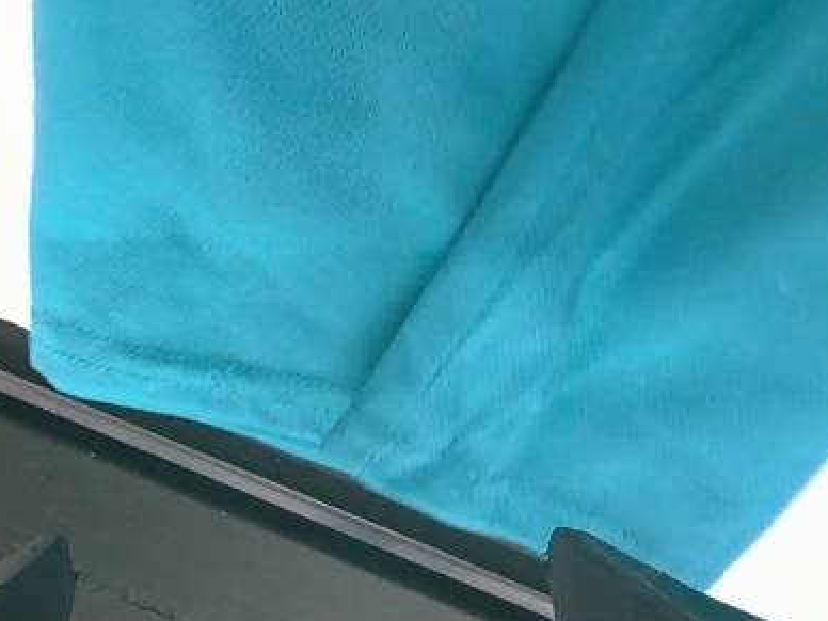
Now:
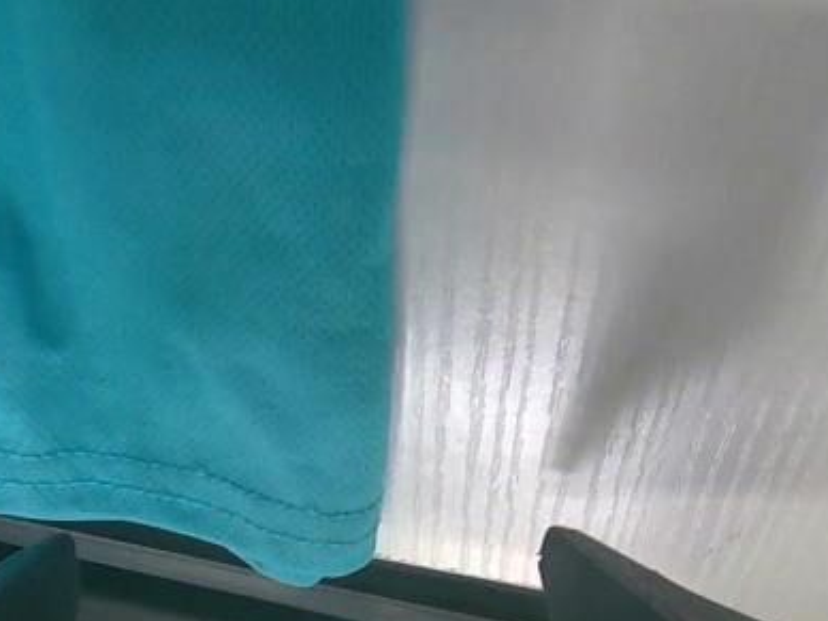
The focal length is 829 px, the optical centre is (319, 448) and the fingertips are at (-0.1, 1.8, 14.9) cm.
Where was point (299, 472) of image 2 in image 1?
[691, 538]
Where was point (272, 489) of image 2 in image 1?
[662, 545]
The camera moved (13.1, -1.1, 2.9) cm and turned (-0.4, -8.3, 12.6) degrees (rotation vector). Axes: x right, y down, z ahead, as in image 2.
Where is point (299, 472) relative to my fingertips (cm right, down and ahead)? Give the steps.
Match in image 1: (691, 538)
Lens distortion: small
Without the rotation = (691, 538) rotated by (0.4, 8.3, -12.6) degrees = (857, 435)
Disparity in x = 857 − 299 = 558 px
Pixels from centre = 857 − 319 = 538 px
Depth = (focal length × move right − pixels from centre × move ahead) / disparity = (829 × 13.1 − 538 × 2.9) / 558 = (10859.9 − 1560.2) / 558 = 9299.7 / 558 = 16.7 cm
Right of the camera = (x − centre x) × depth / focal length = (299 − 319) × 16.7 / 829 = -0.4 cm
Down from the camera = (y − centre y) × depth / focal length = (472 − 448) × 16.7 / 829 = 0.5 cm
Offset = (right, down, depth) − fingertips = (-0.4, 0.5, 16.7) − (-0.1, 1.8, 14.9) = (-0.3, -1.3, 1.8) cm
Between the fingers? no
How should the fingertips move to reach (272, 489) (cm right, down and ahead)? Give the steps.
Match in image 1: (662, 545)
Lens distortion: small
Without the rotation = (662, 545) rotated by (0.4, 8.3, -12.6) degrees = (825, 450)
Disparity in x = 825 − 272 = 553 px
Pixels from centre = 825 − 319 = 506 px
Depth = (focal length × move right − pixels from centre × move ahead) / disparity = (829 × 13.1 − 506 × 2.9) / 553 = (10859.9 − 1467.4) / 553 = 9392.5 / 553 = 17.0 cm
Right of the camera = (x − centre x) × depth / focal length = (272 − 319) × 17.0 / 829 = -1.0 cm
Down from the camera = (y − centre y) × depth / focal length = (489 − 448) × 17.0 / 829 = 0.8 cm
Offset = (right, down, depth) − fingertips = (-1.0, 0.8, 17.0) − (-0.1, 1.8, 14.9) = (-0.9, -1.0, 2.1) cm
Between the fingers? no
